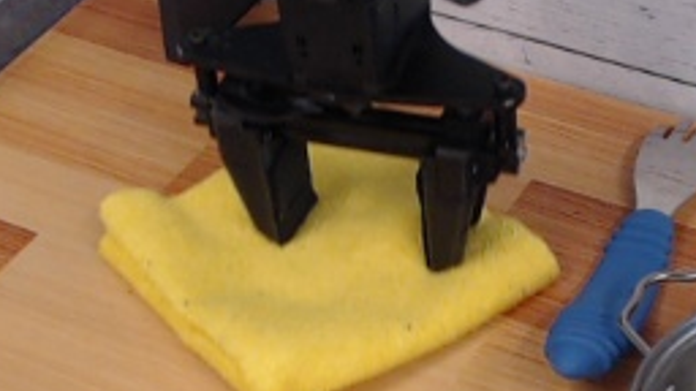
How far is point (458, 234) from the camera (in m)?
0.491
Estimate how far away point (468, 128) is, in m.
0.469
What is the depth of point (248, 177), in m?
0.499
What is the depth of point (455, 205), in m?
0.481
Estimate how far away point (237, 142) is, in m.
0.489
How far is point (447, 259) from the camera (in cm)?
50.2
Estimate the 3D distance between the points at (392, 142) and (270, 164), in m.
0.041
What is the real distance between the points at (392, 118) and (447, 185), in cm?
2.7
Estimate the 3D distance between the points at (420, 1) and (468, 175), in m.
0.054
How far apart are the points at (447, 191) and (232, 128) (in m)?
0.066
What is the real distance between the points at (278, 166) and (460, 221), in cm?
6.2
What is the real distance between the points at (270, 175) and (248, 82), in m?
0.030
